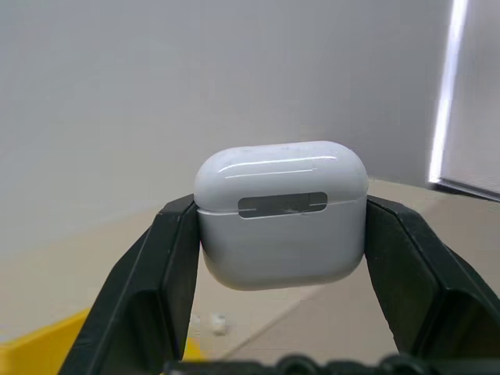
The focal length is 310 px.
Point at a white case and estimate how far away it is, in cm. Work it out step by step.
Pixel: (282, 212)
Edges: (200, 222), (365, 208)
Size in the image = sqrt((365 - 200)^2 + (222 - 208)^2) = 166 px
Physical size: about 4.6 cm
Depth = focal length * physical size / size in the image = 310 * 4.6 / 166 = 8.6 cm
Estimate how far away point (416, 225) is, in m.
0.07
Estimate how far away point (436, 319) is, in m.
0.06
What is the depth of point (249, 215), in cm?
8.4
